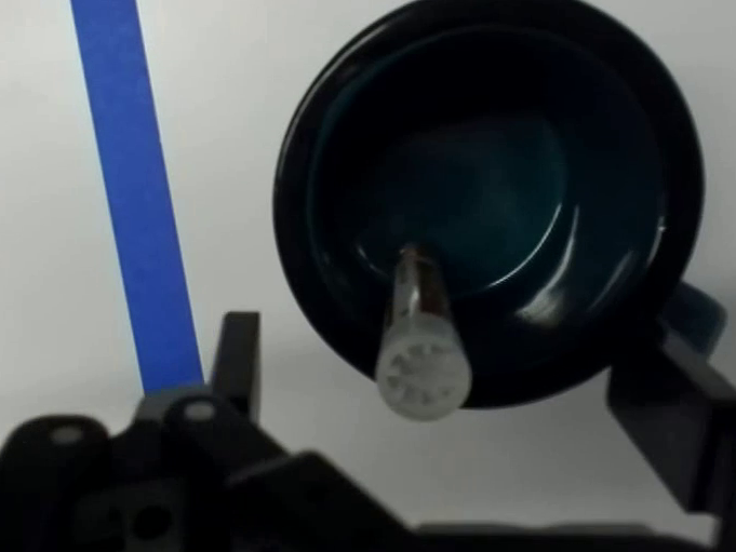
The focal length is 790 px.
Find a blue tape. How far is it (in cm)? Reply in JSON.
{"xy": [159, 290], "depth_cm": 29.9}
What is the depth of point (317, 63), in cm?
28.1
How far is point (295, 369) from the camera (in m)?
0.30
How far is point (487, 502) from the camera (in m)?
0.30
